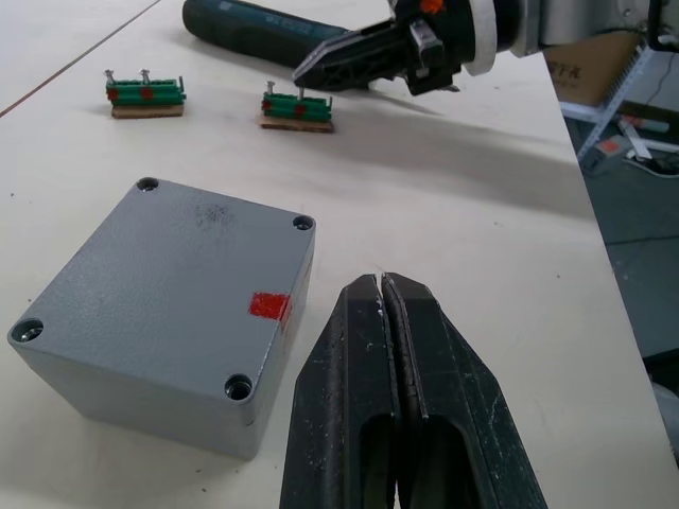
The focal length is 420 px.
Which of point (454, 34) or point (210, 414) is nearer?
point (210, 414)

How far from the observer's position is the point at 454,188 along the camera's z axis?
0.267 meters

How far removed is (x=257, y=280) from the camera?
0.137 metres

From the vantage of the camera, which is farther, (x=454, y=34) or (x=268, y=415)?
(x=454, y=34)

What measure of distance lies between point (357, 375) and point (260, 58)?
0.336 m

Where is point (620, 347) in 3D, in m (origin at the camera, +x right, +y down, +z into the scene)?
(0.137, 0.048, 0.204)

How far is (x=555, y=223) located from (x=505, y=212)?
1.26 inches

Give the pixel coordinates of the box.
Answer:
[278, 350]

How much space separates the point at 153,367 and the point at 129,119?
8.41 inches

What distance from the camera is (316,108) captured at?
0.924 feet

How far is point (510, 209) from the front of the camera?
0.859ft

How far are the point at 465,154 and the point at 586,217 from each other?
88 mm

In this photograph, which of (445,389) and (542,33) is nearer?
(445,389)

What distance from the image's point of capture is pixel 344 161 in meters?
0.269

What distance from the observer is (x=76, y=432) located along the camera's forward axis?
14.7 cm

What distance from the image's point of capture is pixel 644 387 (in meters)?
0.191

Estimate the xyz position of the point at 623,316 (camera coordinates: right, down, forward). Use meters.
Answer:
(0.148, 0.035, 0.217)

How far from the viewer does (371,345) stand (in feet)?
0.226
